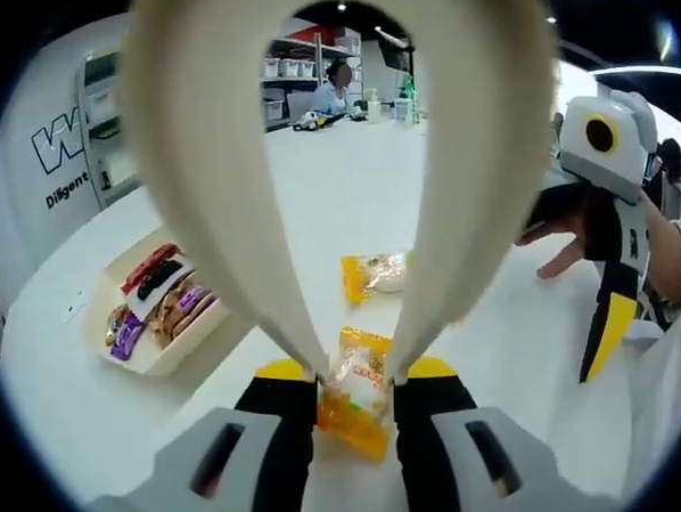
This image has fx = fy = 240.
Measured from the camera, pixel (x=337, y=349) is 5.7 in away.
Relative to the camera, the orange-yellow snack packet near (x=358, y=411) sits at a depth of 3.8 in.
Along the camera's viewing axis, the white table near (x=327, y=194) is 13.6 in out.
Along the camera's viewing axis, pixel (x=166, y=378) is 4.9 in out.
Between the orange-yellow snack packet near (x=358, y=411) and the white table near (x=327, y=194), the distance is 11.8 in.
